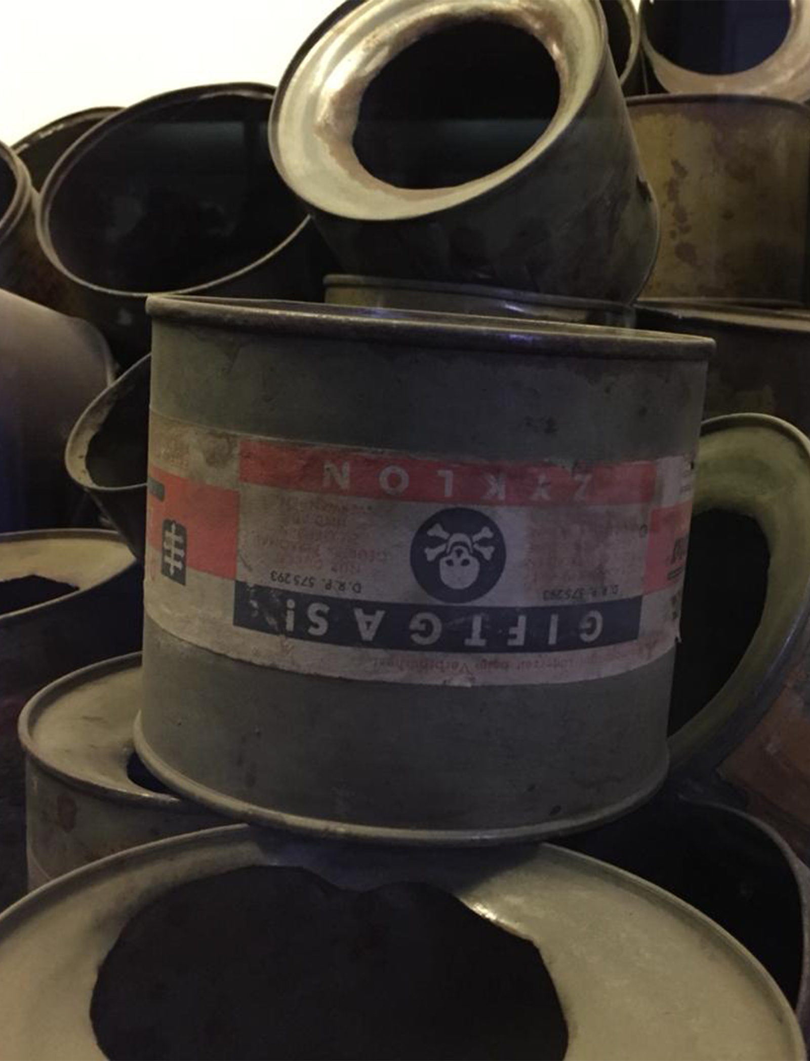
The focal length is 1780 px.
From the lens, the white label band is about 492 mm away.
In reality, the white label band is 63 mm wide.
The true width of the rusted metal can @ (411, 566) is 150 mm.
